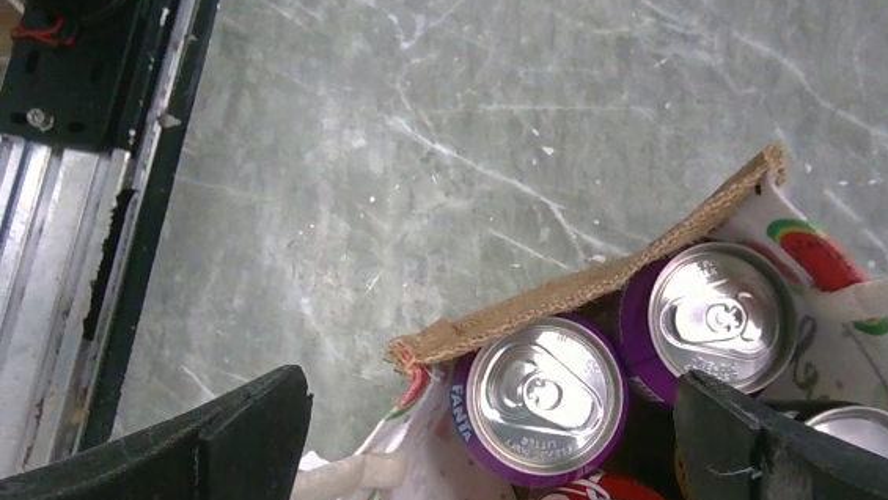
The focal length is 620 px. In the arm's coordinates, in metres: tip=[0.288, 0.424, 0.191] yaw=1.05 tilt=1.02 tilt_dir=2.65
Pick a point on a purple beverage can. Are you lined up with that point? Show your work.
Purple beverage can: at (539, 400)
Going straight down, the gripper lands at: (514, 380)
Offset right in the image ~ 0.008 m
Offset up in the image ~ -0.007 m
Image right, in the arm's axes = (cos(yaw), sin(yaw)) = (cos(1.05), sin(1.05)) = (0.498, 0.867)
Image up, in the arm's axes = (-sin(yaw), cos(yaw)) = (-0.867, 0.498)
Move = offset right * image right + offset up * image up = 0.008 * (0.498, 0.867) + (-0.007) * (-0.867, 0.498) = (0.010, 0.003) m
Goal = tip + move = (0.288, 0.424) + (0.010, 0.003) = (0.298, 0.427) m
Distance to move = sqrt(0.010**2 + 0.003**2) = 0.010 m
Lined up (within 0.02 m)? 0.010 < 0.02, so yes
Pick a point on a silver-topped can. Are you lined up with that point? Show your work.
Silver-topped can: at (711, 310)
Going straight down, the gripper lands at: (514, 380)
Offset right in the image ~ 0.068 m
Offset up in the image ~ 0.024 m
Image right, in the arm's axes = (cos(yaw), sin(yaw)) = (cos(1.05), sin(1.05)) = (0.498, 0.867)
Image up, in the arm's axes = (-sin(yaw), cos(yaw)) = (-0.867, 0.498)
Move = offset right * image right + offset up * image up = 0.068 * (0.498, 0.867) + 0.024 * (-0.867, 0.498) = (0.013, 0.071) m
Goal = tip + move = (0.288, 0.424) + (0.013, 0.071) = (0.301, 0.495) m
Distance to move = sqrt(0.013**2 + 0.071**2) = 0.072 m
Lined up (within 0.02 m)? 0.072 >= 0.02, so no
